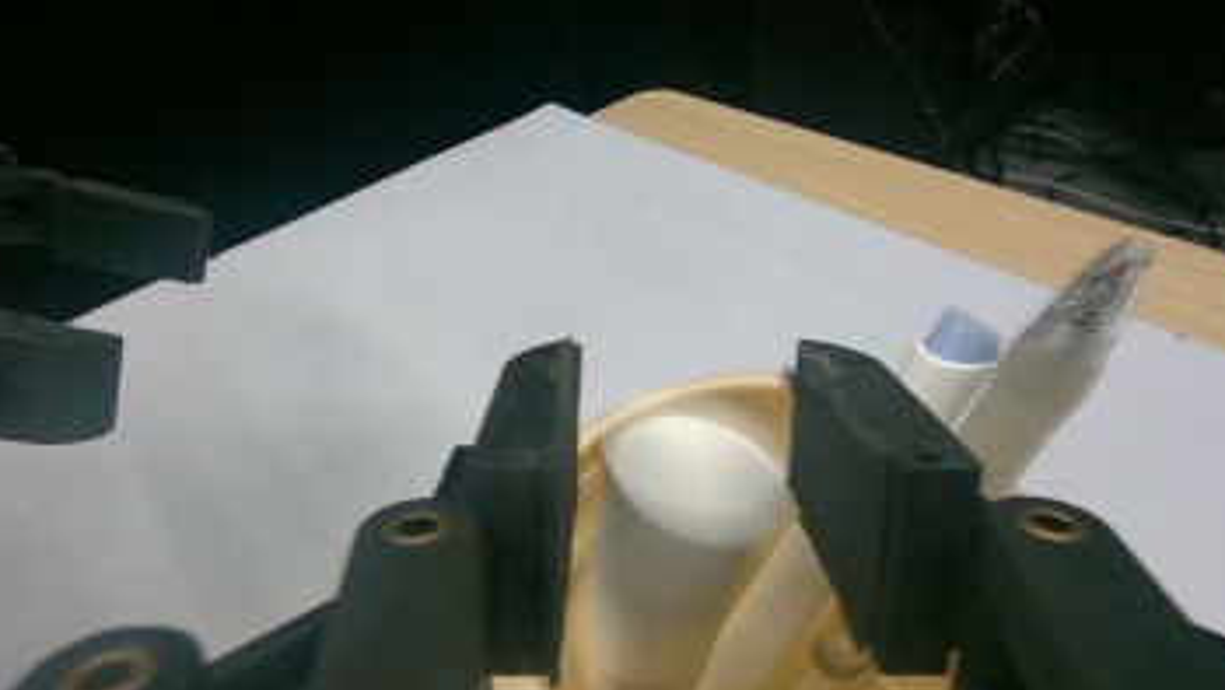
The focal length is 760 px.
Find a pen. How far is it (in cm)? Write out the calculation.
Pixel: (1048, 369)
Edges: (1021, 336), (1091, 388)
Apparent size = sqrt((1091 - 1021)**2 + (388 - 336)**2) = 87 px
True size ~ 1.1 cm
Distance = focal length * true size / apparent size = 760 * 1.1 / 87 = 9.6 cm
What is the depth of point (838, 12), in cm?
132.3
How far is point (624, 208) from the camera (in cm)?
40.9
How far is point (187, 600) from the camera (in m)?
0.251
